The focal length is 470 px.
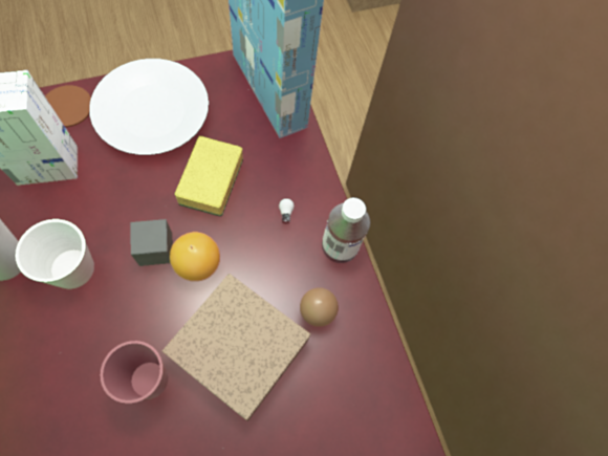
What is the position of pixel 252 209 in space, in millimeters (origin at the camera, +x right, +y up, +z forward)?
(-85, 30, 777)

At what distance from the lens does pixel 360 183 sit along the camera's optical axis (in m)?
1.45

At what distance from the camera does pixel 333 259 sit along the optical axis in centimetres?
74.0

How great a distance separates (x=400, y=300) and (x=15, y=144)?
1.02m

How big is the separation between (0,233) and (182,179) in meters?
0.26

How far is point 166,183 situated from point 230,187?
0.11m

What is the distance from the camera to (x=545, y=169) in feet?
2.21

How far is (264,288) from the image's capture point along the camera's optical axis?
0.72 m

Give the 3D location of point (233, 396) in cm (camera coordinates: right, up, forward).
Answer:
(-9.2, -22.1, 60.7)

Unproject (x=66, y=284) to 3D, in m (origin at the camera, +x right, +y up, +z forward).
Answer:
(-0.339, -0.081, 0.668)

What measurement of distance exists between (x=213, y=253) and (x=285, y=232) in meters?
0.13

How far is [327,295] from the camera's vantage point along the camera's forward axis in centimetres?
67.1

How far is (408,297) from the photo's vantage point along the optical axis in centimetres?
129.2

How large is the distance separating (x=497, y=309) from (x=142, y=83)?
76.4 centimetres

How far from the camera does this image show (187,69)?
2.819 feet

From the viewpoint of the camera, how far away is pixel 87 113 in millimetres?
826

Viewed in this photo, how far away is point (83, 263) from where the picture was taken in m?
0.66
